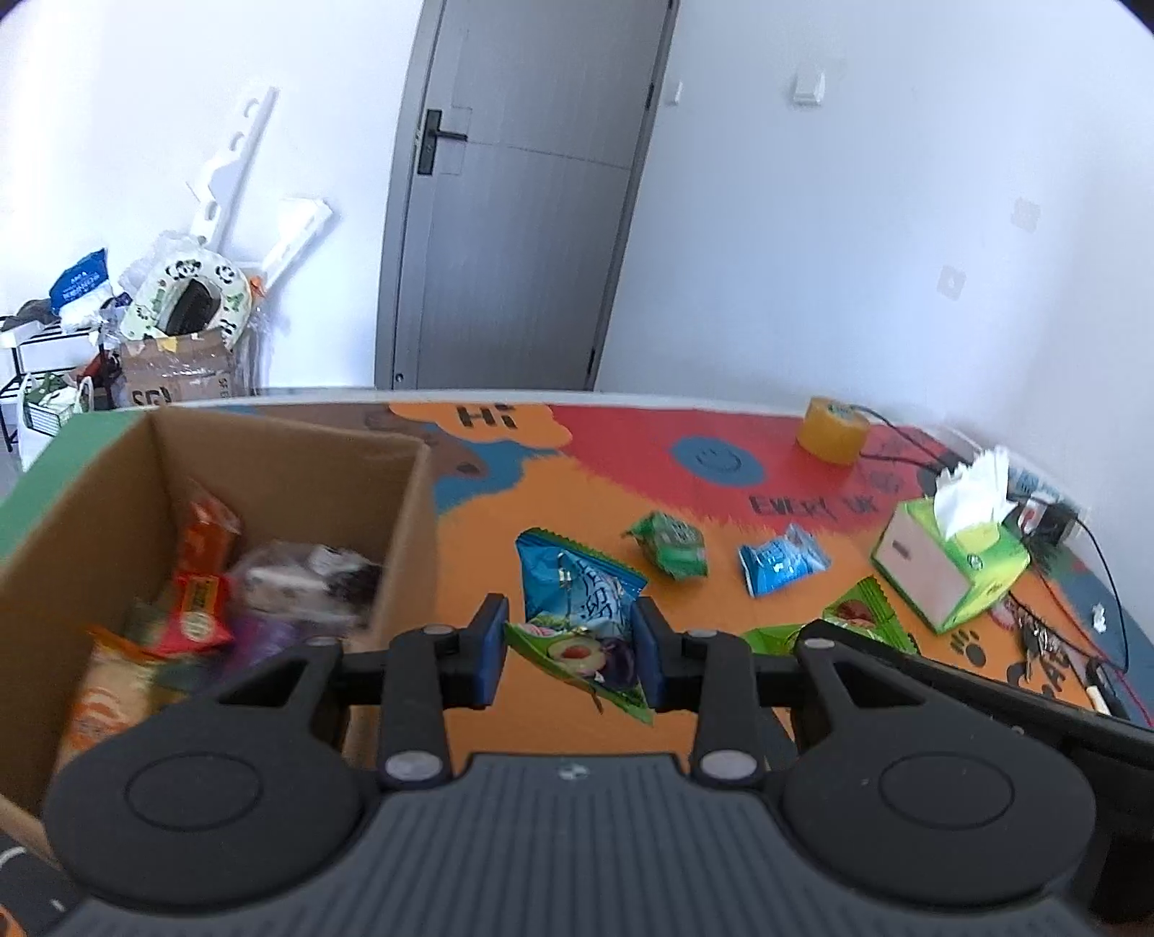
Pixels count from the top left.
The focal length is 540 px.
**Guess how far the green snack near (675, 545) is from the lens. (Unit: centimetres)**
31.8 centimetres.

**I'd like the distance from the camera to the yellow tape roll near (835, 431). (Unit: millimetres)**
I'd say 534 millimetres.

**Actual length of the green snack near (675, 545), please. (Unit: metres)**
About 0.053 metres, I think.

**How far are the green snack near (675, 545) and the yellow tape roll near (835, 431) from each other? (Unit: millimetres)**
It comes to 325 millimetres.

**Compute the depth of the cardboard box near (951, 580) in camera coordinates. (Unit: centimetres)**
Maybe 31.4 centimetres.

